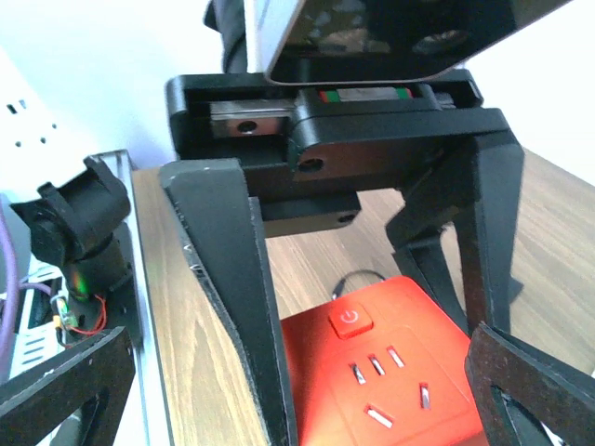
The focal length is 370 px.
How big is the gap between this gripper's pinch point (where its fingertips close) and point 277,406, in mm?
15

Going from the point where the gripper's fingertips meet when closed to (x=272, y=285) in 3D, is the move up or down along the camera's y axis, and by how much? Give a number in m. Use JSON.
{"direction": "up", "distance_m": 0.017}

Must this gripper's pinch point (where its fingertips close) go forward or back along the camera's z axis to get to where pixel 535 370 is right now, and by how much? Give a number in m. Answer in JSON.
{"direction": "back", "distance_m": 0.027}

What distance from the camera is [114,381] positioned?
87 mm

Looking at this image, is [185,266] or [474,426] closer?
[474,426]

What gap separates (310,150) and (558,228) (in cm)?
55.3

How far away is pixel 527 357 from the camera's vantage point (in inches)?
2.85

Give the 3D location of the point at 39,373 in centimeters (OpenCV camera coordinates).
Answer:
(-4.8, 2.8, 6.7)

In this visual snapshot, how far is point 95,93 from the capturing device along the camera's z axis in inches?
22.56

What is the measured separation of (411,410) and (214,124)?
93mm

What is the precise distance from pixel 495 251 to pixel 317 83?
0.071 metres

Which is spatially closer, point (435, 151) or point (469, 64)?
point (435, 151)

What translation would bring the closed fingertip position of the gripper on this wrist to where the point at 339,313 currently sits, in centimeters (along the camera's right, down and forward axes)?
(1.3, -0.3, 2.6)

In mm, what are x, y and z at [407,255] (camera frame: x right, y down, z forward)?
(45, 13, 149)

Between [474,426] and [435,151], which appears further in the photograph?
[435,151]

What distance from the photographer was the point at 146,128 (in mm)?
636

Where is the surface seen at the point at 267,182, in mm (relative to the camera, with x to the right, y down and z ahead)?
(-11, -14, 122)

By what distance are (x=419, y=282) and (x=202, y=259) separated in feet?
0.303

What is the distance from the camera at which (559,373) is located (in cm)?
6.6

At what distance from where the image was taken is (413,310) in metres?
0.120

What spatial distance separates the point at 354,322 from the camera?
118 millimetres

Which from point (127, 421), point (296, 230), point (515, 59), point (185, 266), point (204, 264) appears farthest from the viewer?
point (515, 59)

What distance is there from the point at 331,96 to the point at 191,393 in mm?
320

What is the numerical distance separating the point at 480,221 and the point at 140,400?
0.336 m

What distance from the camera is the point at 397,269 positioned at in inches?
17.66

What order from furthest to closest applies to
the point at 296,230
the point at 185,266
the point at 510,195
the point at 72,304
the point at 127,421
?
the point at 185,266 > the point at 72,304 > the point at 127,421 > the point at 296,230 > the point at 510,195

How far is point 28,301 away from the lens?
16.04 inches
